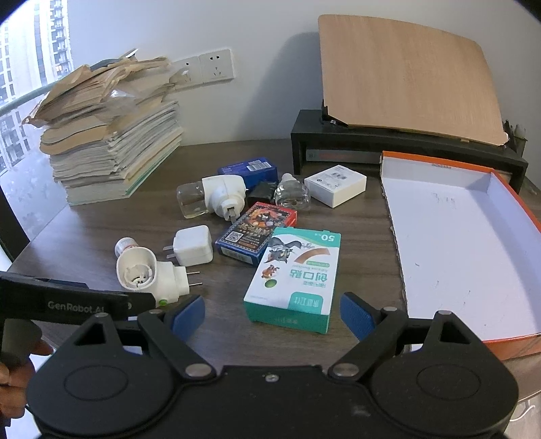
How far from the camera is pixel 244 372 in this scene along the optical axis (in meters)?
0.056

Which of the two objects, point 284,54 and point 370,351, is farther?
point 284,54

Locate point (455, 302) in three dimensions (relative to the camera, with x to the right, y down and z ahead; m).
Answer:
(0.186, 0.067, 0.199)

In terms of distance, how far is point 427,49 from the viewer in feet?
1.092

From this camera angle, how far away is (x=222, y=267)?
27.4cm

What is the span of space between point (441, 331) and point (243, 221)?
0.259 meters

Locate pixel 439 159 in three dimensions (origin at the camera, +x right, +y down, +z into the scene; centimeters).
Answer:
(28.8, -13.2, 34.9)

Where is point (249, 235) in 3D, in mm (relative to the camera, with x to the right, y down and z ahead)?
(-25, -2, 282)

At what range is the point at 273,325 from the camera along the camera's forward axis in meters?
0.212

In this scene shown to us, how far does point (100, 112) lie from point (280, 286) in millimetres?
415

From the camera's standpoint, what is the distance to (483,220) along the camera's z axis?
28.5 cm

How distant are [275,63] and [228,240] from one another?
18.26 inches

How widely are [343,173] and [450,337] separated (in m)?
0.332

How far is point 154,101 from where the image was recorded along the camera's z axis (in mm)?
517

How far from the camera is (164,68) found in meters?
0.474

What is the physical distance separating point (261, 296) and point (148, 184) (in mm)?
407

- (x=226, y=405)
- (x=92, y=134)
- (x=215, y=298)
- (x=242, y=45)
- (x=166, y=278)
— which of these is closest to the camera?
(x=226, y=405)

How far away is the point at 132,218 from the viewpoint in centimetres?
38.1

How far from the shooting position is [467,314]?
18.6cm

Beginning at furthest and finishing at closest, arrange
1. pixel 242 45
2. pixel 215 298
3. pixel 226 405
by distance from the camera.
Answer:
pixel 242 45 → pixel 215 298 → pixel 226 405

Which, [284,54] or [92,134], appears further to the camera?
[284,54]

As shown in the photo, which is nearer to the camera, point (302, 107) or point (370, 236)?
point (370, 236)

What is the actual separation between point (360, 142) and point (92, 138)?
0.486 metres
